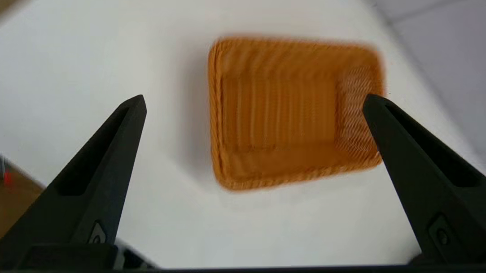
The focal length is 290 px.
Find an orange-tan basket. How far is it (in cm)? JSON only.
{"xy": [291, 111], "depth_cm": 50.9}
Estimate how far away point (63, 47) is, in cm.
36.5
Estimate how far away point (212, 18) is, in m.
0.451
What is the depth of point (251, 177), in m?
0.386
